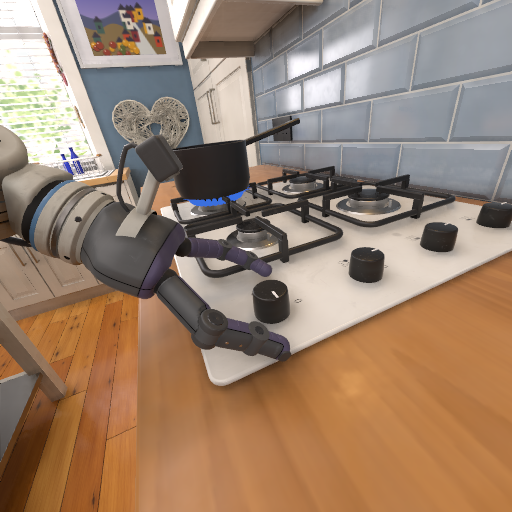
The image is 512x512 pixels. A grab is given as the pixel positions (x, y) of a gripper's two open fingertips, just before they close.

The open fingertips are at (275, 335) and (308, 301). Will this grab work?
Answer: No

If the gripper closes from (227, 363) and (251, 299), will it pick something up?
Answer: No

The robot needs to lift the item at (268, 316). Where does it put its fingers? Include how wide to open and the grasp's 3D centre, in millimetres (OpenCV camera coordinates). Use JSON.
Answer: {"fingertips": [[243, 310], [300, 304]], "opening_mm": 56, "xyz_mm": [15, 50, 232]}

